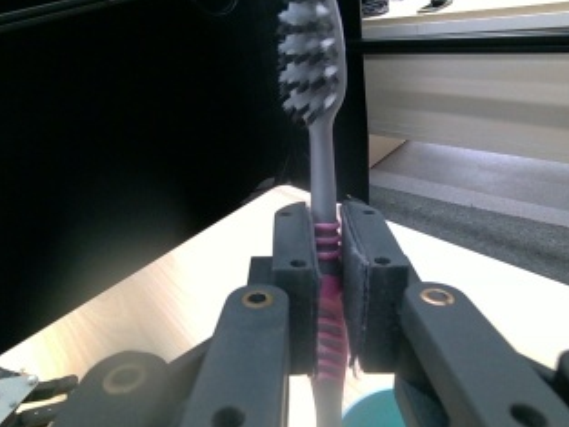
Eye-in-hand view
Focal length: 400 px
**Find the depth of pixel x=131, y=209. Give it in mm.**
1302

**Find the depth of pixel x=64, y=382. Give it in mm.**
366

**Find the depth of pixel x=328, y=362. Give it in mm.**
93

**Find the depth of pixel x=495, y=129. Give it in mm.**
1393

**Find the depth of pixel x=95, y=155. Give it in mm.**
1195

